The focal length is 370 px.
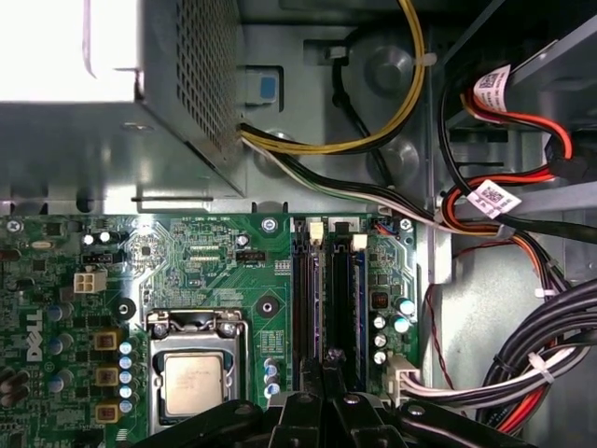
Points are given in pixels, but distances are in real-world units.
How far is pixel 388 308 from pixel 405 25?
0.159 metres

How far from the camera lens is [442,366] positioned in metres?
0.191

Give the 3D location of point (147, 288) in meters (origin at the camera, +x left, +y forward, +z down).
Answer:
(0.080, 0.194, 0.032)

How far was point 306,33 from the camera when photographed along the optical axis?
21.0 cm

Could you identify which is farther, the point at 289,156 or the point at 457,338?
the point at 457,338

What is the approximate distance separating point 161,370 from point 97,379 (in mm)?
32

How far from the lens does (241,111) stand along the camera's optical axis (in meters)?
0.187

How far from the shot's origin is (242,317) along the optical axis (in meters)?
0.195

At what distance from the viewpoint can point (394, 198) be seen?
19.3cm

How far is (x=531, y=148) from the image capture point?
208 mm

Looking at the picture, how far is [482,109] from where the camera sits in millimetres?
149

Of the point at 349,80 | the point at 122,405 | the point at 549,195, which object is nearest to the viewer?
the point at 549,195

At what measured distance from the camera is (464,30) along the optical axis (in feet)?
0.679

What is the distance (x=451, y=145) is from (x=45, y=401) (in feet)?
0.849

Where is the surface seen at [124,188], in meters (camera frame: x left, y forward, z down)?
(0.074, 0.156, -0.017)

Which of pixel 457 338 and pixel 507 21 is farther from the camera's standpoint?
pixel 457 338

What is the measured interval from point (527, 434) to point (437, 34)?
0.789ft

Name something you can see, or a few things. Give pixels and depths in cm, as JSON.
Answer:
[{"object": "silver power supply", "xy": [113, 131], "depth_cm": 7.0}]
